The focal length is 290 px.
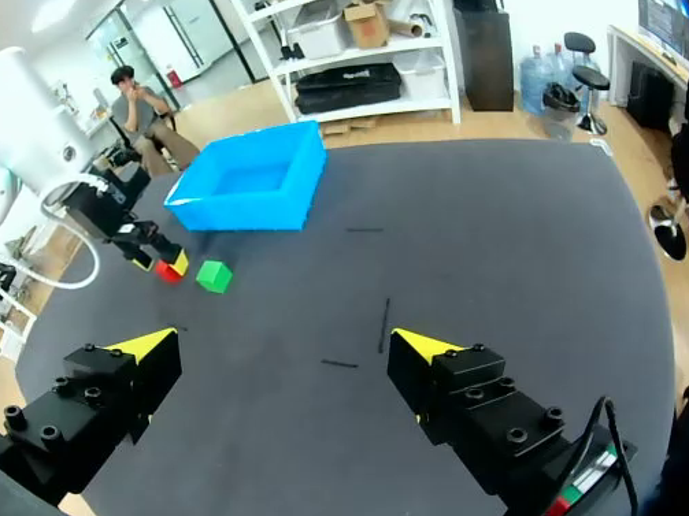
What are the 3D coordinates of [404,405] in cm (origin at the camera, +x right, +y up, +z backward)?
(5.7, -12.9, -22.7)

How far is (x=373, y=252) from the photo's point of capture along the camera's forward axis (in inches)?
13.03

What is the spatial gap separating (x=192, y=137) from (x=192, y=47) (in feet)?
5.046

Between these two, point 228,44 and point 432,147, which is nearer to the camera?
point 432,147

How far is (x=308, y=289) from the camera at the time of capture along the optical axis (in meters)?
0.323

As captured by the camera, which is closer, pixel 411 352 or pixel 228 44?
pixel 411 352

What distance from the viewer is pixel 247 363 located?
11.14 inches

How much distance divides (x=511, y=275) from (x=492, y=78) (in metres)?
1.776

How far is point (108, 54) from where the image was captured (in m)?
2.243

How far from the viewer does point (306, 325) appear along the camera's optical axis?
0.297 metres

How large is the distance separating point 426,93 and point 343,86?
0.539 m

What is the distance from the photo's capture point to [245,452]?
8.76 inches

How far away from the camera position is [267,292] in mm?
334

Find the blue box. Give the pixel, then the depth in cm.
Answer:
(249,182), 47.3 cm

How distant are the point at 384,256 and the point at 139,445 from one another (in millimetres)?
378

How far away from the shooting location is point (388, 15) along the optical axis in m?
1.333

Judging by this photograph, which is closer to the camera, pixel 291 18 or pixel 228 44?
pixel 291 18

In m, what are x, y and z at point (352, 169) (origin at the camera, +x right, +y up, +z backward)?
(0.015, 0.135, -0.430)
